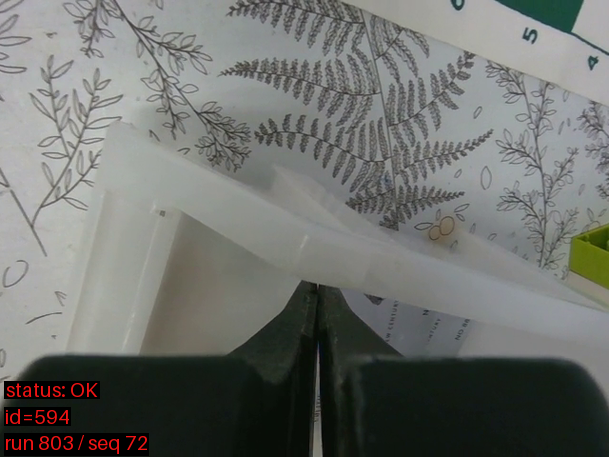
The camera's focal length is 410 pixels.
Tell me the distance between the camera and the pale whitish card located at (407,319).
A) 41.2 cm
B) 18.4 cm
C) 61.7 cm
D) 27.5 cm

B) 18.4 cm

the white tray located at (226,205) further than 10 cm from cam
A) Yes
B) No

B) No

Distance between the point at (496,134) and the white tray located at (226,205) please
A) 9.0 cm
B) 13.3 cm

B) 13.3 cm

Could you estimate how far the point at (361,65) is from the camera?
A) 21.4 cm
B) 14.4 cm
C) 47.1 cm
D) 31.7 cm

B) 14.4 cm

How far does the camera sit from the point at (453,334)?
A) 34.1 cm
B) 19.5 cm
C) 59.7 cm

B) 19.5 cm

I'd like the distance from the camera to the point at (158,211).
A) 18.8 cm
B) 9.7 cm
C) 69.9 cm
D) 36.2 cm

B) 9.7 cm

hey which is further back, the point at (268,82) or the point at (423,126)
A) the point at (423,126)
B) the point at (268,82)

A) the point at (423,126)

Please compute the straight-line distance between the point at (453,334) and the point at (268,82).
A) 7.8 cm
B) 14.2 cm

B) 14.2 cm

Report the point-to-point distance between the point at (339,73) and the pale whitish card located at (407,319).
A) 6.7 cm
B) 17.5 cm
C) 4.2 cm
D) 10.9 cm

D) 10.9 cm

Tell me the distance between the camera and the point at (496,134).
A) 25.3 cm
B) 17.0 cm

B) 17.0 cm

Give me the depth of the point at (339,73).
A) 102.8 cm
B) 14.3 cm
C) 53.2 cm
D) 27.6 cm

B) 14.3 cm

